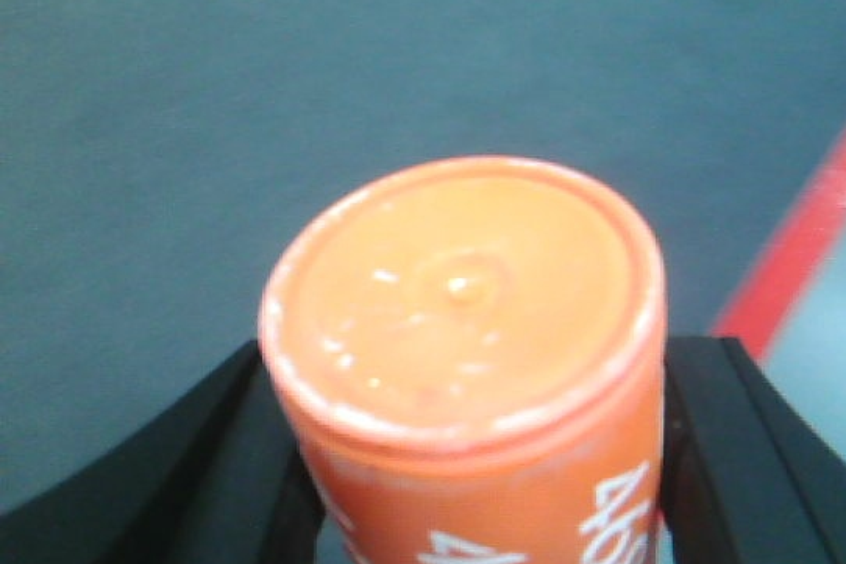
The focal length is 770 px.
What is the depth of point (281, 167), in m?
0.507
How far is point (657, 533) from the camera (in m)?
0.100
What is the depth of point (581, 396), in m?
0.078
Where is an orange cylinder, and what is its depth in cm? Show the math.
Pixel: (462, 321)
Opposite edges: (267, 367), (661, 367)
Apparent size = 661 - 267 = 394 px
Actual size ≈ 4.3 cm
Distance from the camera = focal length · actual size / apparent size = 770 · 4.3 / 394 = 8.4 cm
